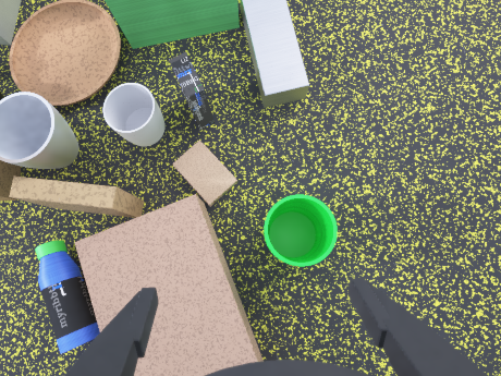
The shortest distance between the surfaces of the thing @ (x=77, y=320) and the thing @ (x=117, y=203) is 3.7 centimeters.
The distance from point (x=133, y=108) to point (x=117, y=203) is 14.5 centimeters.
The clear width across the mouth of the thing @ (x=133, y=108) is 5.5 centimeters.
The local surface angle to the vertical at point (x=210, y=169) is 90 degrees.
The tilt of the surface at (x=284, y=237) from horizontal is 0 degrees.
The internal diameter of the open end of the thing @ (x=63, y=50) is 14.4 centimeters.
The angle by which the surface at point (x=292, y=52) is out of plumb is 90 degrees.
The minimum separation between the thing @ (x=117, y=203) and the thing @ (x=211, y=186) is 5.5 centimeters.
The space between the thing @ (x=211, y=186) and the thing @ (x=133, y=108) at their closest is 3.7 centimeters.
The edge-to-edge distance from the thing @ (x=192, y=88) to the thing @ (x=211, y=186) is 1.6 centimeters.
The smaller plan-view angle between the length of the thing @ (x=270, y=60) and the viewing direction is 9 degrees.
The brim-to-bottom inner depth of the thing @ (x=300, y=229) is 6.0 centimeters.
